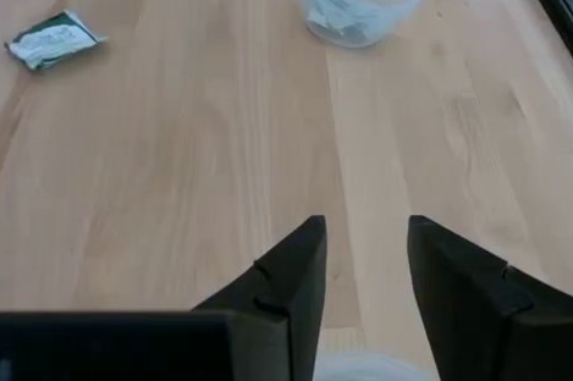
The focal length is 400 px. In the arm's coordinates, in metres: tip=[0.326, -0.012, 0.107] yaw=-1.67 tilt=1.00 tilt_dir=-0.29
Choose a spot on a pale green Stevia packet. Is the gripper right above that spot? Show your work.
Pale green Stevia packet: at (60, 37)
Spot straight below the gripper: (283, 330)
Gap right in the image: about -0.157 m
Gap up in the image: about 0.159 m
Image right, in the arm's axes = (cos(yaw), sin(yaw)) = (cos(-1.67), sin(-1.67)) = (-0.099, -0.995)
Image up, in the arm's axes = (-sin(yaw), cos(yaw)) = (0.995, -0.099)
Move = gap right * image right + gap up * image up = -0.157 * (-0.099, -0.995) + 0.159 * (0.995, -0.099) = (0.174, 0.140) m
Goal = tip + move = (0.326, -0.012) + (0.174, 0.140) = (0.500, 0.128) m
Distance to move = sqrt(0.174^2 + 0.140^2) = 0.223 m
Lined up (within 0.02 m)? 0.223 >= 0.02, so no
